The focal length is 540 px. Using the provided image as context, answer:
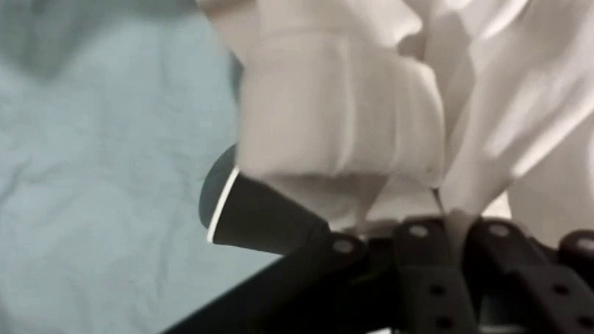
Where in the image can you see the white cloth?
(337, 105)

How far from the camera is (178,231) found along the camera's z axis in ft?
1.505

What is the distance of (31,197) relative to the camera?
0.427 meters

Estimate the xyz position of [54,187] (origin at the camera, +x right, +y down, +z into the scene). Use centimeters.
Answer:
(-18.3, 1.5, 42.4)

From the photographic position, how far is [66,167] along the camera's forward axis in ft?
1.358

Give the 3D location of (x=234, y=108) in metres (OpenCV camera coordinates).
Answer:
(-0.045, -0.042, 0.394)

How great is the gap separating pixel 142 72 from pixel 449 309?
322mm

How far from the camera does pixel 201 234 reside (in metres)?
0.462

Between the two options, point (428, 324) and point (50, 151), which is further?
point (50, 151)

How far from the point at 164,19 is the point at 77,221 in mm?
189

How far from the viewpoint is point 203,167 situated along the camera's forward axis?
422mm

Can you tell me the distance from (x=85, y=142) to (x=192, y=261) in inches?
5.53

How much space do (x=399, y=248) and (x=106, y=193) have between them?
1.160ft

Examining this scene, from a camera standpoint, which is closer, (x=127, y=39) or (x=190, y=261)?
(x=127, y=39)

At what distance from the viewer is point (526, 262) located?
0.372 feet

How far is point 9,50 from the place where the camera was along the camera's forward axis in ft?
1.173

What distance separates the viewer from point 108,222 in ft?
1.467

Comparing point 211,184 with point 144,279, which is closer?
point 211,184
